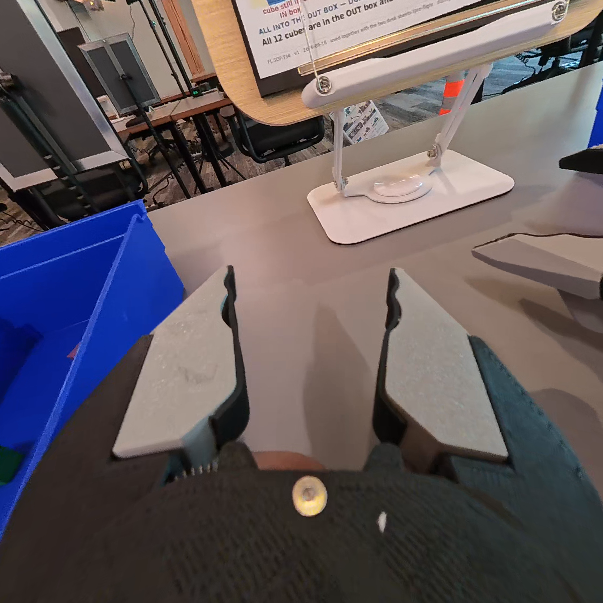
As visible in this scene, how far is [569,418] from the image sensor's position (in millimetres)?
158

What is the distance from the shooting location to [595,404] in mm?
160

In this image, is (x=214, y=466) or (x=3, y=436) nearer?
(x=214, y=466)

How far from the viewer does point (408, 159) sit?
1.408ft

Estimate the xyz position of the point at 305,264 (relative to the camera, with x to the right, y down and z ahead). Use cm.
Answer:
(0.6, -4.2, 31.9)

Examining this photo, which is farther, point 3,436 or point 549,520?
point 3,436

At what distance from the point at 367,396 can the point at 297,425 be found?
0.165ft

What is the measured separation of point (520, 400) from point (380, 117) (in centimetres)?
252.1

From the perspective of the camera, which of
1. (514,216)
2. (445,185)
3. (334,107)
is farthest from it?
(445,185)

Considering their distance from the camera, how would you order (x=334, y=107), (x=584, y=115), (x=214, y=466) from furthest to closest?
(x=584, y=115) > (x=334, y=107) > (x=214, y=466)

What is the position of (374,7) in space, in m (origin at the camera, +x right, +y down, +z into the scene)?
(0.056, -0.227, 0.215)

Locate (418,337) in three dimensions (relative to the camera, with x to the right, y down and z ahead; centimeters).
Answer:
(3.6, 1.1, 8.8)

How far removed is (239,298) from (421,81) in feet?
0.848

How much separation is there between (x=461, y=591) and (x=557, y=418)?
173mm

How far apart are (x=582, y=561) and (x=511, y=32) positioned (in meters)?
0.319

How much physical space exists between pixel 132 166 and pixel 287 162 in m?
0.951

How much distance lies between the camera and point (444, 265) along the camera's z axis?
10.38 inches

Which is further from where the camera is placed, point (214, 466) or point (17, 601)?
point (214, 466)

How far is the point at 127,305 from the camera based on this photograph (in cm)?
19.8

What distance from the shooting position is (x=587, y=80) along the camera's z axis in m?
0.479

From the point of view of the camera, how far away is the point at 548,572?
42mm

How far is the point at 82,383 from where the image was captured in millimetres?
138

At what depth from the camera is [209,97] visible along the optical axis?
1989mm
